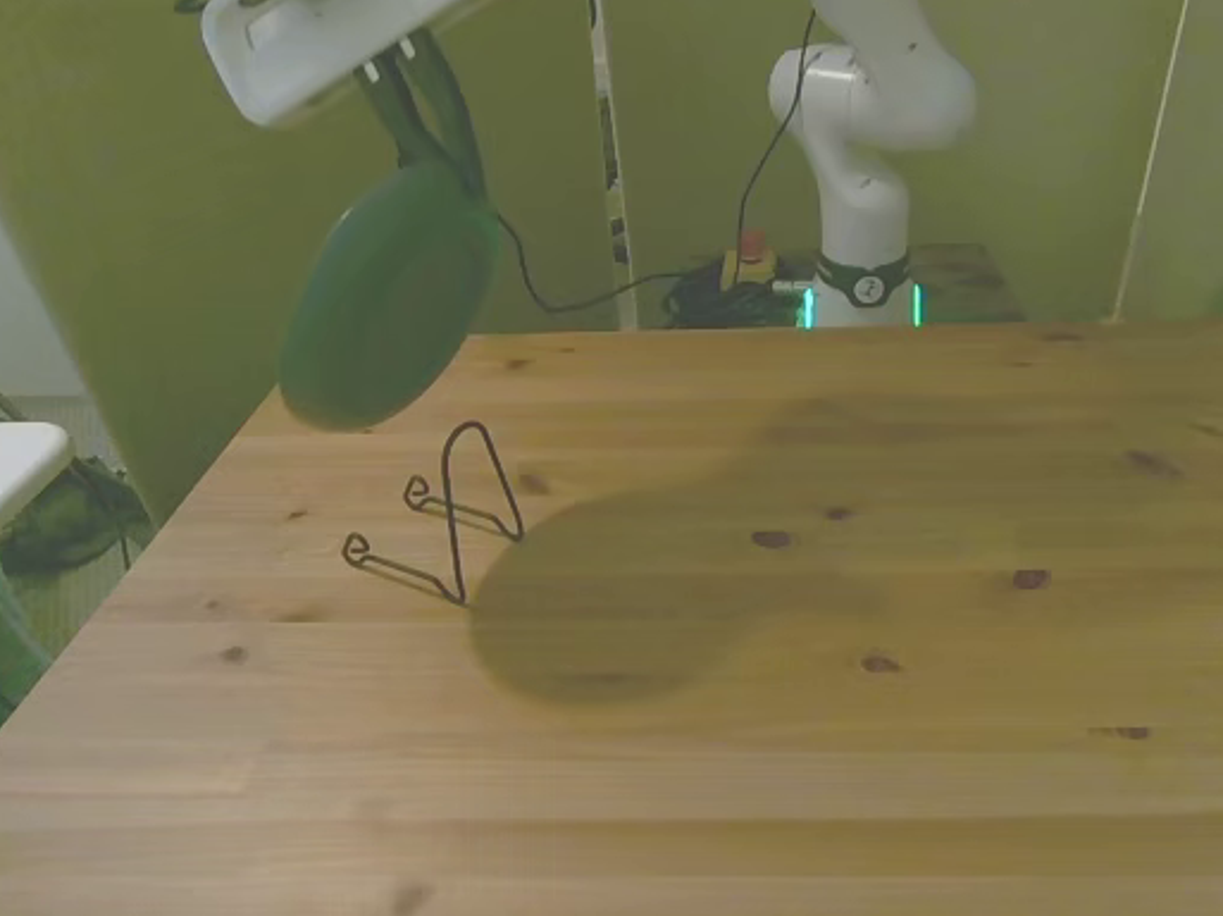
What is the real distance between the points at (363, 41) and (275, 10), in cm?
5.8
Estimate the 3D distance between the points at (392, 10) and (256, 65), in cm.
9.5
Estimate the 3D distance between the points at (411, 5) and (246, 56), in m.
0.11
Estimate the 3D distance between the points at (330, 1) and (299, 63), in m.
0.04
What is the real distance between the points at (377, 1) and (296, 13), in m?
0.05
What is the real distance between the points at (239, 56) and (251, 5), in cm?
3.0
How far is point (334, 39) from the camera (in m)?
0.55
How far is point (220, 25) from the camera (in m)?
0.56
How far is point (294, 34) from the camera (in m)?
0.55
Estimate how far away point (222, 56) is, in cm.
56.0
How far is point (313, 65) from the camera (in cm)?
55.7
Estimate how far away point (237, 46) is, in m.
0.56
